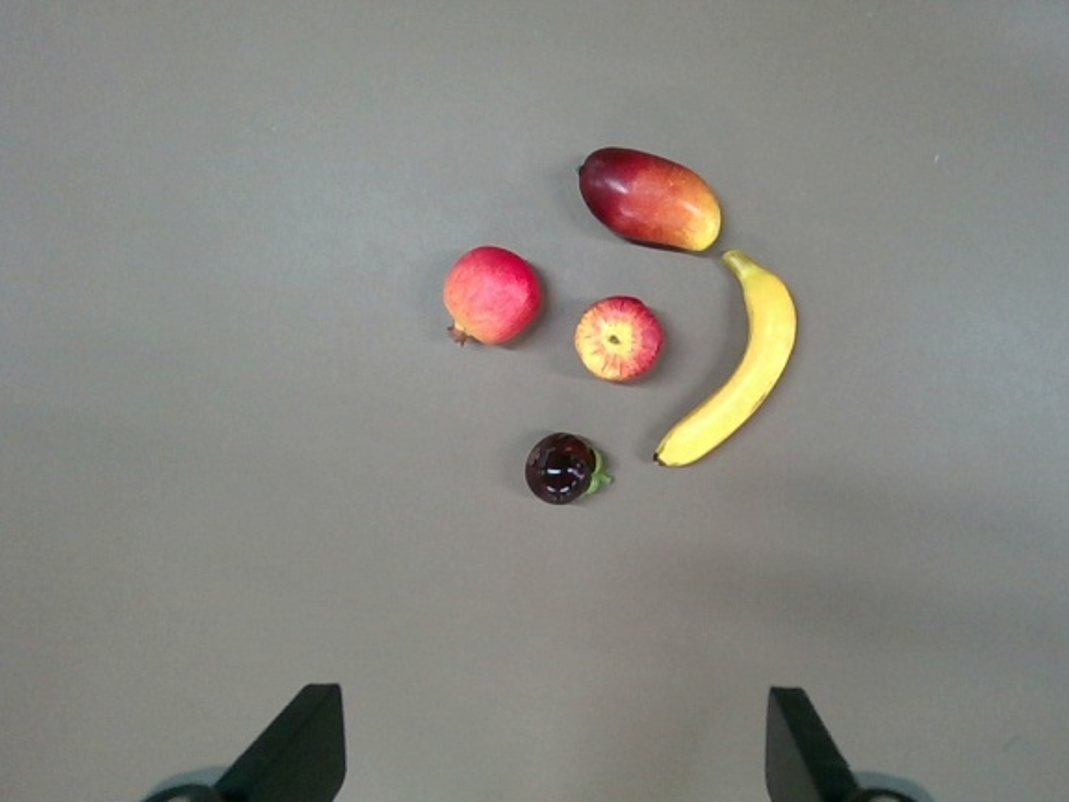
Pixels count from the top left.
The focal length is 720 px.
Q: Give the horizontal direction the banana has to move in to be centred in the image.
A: left
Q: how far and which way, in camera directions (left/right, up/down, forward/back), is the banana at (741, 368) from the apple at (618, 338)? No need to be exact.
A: 10 cm right, 2 cm down, 3 cm forward
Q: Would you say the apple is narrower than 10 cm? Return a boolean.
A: true
